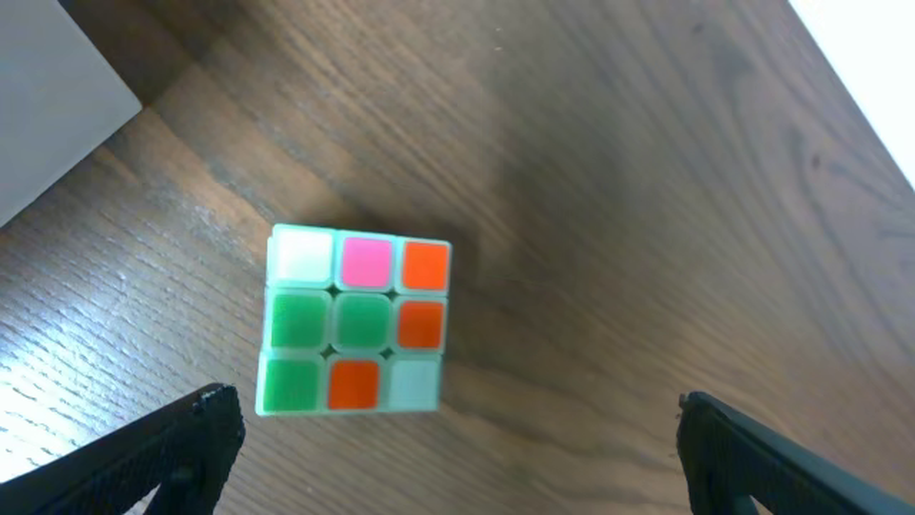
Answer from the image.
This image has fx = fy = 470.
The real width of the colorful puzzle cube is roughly 0.056 meters.
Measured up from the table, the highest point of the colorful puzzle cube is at 0.057 meters.
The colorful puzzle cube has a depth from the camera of 0.144 meters.
